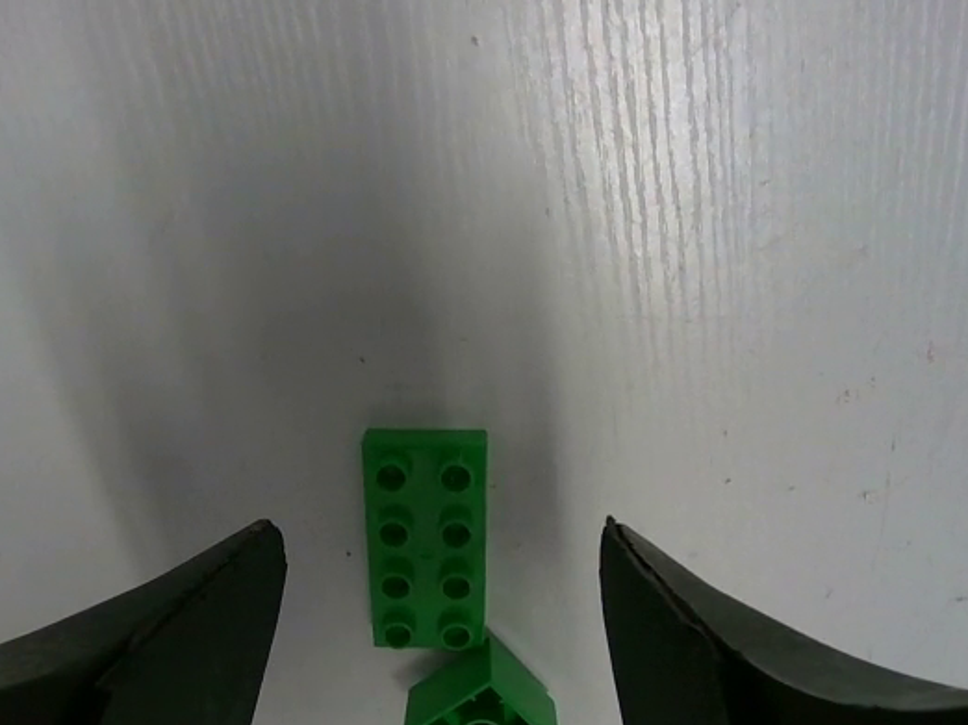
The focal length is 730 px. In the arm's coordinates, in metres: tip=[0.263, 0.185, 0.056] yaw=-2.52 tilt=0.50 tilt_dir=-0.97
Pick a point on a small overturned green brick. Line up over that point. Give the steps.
Small overturned green brick: pixel (481, 722)
Where the gripper would land: (444, 471)
Error right in the image: about 0.010 m
Error up in the image: about -0.072 m
Image right, in the arm's axes = (cos(yaw), sin(yaw)) = (cos(-2.52), sin(-2.52)) = (-0.813, -0.582)
Image up, in the arm's axes = (-sin(yaw), cos(yaw)) = (0.582, -0.813)
Move = error right * image right + error up * image up = 0.010 * (-0.813, -0.582) + (-0.072) * (0.582, -0.813) = (-0.050, 0.053) m
Goal = tip + move = (0.263, 0.185) + (-0.050, 0.053) = (0.213, 0.238) m
Distance to move = sqrt((-0.050)^2 + 0.053^2) = 0.073 m
Lined up already (within 0.02 m)? 0.073 >= 0.02, so no
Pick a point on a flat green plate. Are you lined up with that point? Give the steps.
Flat green plate: pixel (425, 536)
Where the gripper would land: (444, 471)
Error right in the image: about -0.005 m
Error up in the image: about -0.020 m
Image right, in the arm's axes = (cos(yaw), sin(yaw)) = (cos(-2.52), sin(-2.52)) = (-0.813, -0.582)
Image up, in the arm's axes = (-sin(yaw), cos(yaw)) = (0.582, -0.813)
Move = error right * image right + error up * image up = -0.005 * (-0.813, -0.582) + (-0.020) * (0.582, -0.813) = (-0.008, 0.019) m
Goal = tip + move = (0.263, 0.185) + (-0.008, 0.019) = (0.255, 0.204) m
Distance to move = sqrt((-0.008)^2 + 0.019^2) = 0.021 m
Lined up (within 0.02 m)? 0.021 >= 0.02, so no
